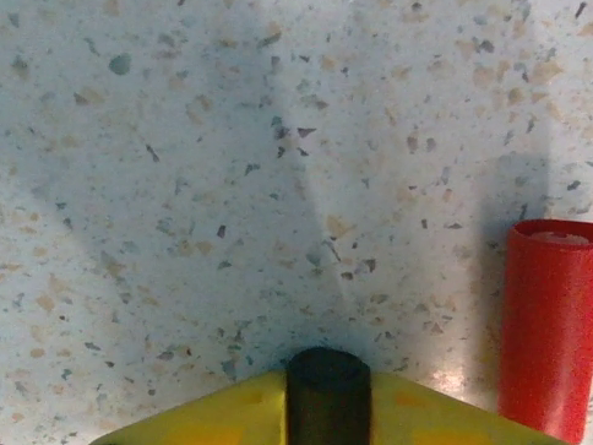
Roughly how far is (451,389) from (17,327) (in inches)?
3.29

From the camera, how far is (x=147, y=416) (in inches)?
3.71

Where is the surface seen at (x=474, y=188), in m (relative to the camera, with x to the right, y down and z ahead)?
(0.032, -0.006, 0.083)

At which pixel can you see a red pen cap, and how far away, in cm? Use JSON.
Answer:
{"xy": [554, 329], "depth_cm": 7.5}

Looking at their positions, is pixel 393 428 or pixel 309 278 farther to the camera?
pixel 309 278

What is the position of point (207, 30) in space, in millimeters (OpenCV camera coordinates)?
(-14, -30, 76)

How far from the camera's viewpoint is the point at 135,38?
76 millimetres

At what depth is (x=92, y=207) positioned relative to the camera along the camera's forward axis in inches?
3.28

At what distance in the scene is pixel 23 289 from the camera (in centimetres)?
8.7

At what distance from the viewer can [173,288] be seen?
8.7 centimetres

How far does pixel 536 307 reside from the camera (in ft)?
0.247

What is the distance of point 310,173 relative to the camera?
82mm

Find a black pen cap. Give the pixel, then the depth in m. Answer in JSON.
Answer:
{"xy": [327, 416], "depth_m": 0.080}

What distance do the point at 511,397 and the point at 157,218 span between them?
0.070 metres

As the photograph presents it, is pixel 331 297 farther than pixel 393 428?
Yes

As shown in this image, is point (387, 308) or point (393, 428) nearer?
point (393, 428)

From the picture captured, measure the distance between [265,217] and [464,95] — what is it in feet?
0.131

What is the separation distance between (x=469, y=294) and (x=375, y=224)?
23 mm

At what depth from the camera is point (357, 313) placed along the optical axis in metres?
0.089
